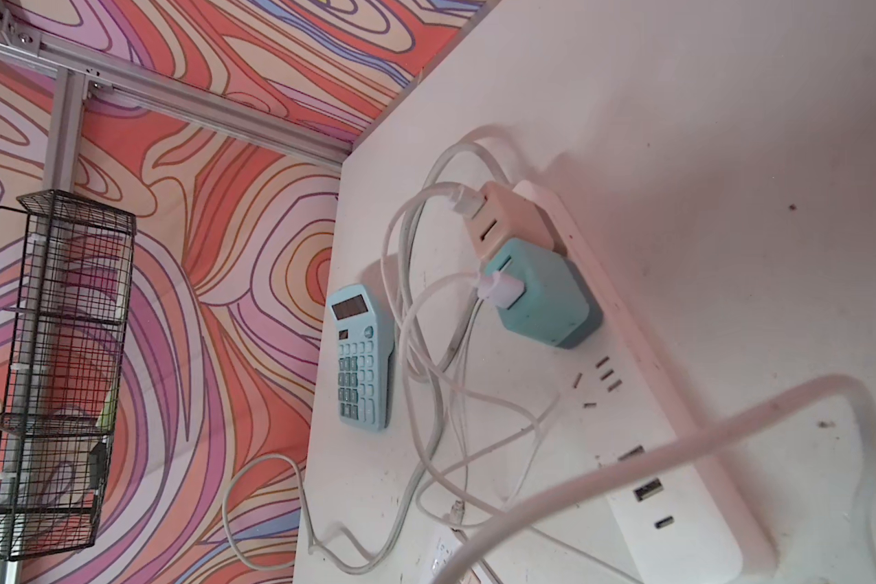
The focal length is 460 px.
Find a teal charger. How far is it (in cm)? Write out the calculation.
Pixel: (555, 313)
Opposite edges: (527, 336), (558, 254)
Size in pixels = √((558 - 527)² + (336 - 254)²) = 88 px
Real size ≈ 4.2 cm
Distance from the camera = focal length × real size / size in pixels = 460 × 4.2 / 88 = 22.0 cm
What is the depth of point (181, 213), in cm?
68.2
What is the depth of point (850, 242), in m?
0.16
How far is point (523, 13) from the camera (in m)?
0.36
